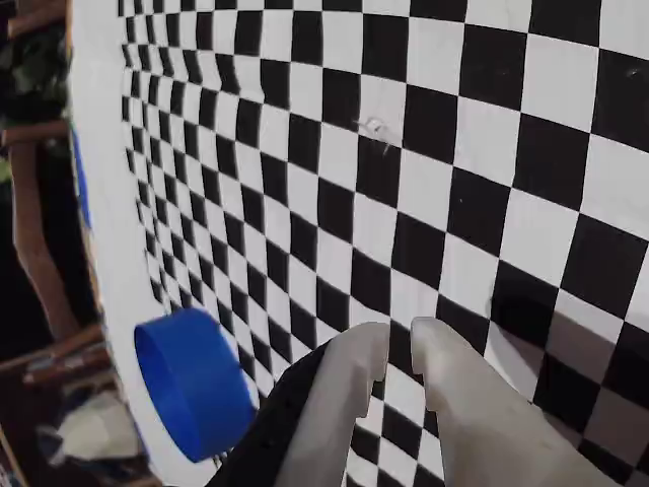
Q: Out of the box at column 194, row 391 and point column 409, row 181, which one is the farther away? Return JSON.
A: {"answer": "box at column 194, row 391"}
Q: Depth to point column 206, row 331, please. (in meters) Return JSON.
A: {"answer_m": 0.318}
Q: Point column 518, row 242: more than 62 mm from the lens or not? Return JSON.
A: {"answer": true}
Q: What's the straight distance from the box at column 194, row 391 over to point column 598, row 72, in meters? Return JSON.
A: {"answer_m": 0.266}
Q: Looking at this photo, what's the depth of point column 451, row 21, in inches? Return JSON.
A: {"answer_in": 5.4}
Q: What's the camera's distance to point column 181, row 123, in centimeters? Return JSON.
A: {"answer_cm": 28.3}
